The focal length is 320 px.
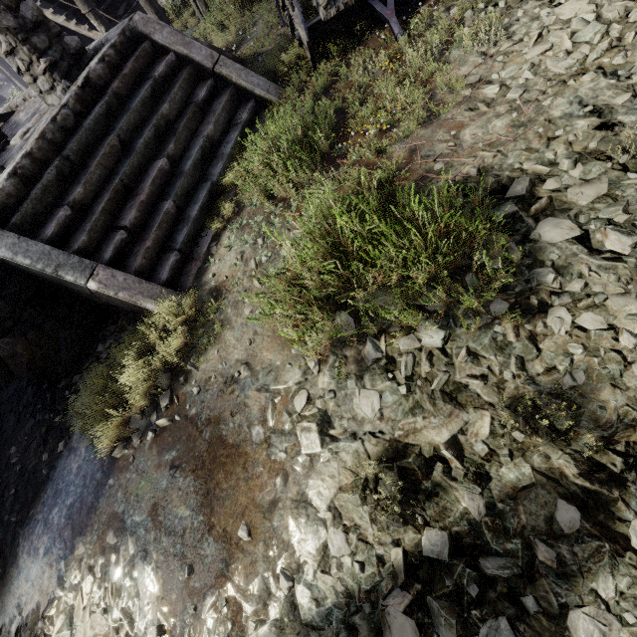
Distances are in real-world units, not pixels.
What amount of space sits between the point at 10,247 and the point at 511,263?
4740 millimetres

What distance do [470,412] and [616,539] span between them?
82cm

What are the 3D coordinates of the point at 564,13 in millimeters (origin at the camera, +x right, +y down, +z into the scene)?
(2415, -2991, 3123)

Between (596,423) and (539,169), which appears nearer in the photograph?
(596,423)

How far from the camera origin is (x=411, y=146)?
3.27m

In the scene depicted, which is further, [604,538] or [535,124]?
[535,124]

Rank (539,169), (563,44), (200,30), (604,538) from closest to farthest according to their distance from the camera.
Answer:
(604,538), (539,169), (563,44), (200,30)

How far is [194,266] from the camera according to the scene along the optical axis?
4000 millimetres

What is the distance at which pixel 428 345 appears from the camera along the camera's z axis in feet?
7.57

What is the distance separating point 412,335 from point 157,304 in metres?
2.80

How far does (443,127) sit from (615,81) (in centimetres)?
131

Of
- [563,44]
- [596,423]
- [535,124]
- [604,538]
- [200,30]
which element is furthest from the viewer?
[200,30]

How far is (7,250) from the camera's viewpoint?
3.31 m

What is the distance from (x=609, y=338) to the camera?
1876mm

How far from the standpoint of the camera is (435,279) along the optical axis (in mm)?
2461

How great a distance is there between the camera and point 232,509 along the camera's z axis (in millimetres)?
2443

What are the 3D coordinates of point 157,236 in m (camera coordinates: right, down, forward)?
(-1.99, -1.02, 3.94)

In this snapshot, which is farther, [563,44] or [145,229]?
[145,229]

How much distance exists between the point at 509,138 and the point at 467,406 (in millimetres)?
2376

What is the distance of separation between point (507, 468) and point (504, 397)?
0.40 m

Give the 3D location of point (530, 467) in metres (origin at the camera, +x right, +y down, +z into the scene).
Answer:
(1.19, 0.83, 1.78)

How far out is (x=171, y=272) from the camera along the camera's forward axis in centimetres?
388

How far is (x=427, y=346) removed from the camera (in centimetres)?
232
